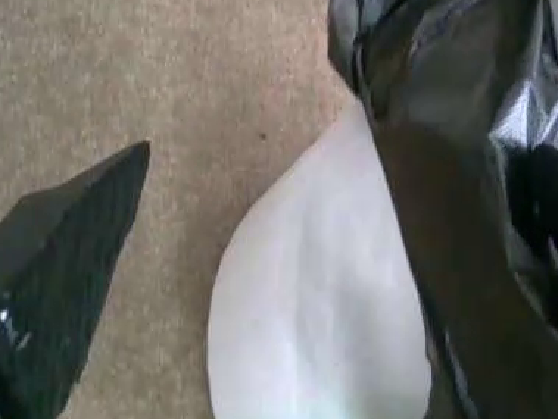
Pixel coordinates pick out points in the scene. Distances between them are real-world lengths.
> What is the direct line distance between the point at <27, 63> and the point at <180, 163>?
116 mm
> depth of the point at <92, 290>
97 mm
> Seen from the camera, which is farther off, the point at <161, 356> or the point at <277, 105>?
The point at <277, 105>
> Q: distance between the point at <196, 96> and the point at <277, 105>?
79 mm
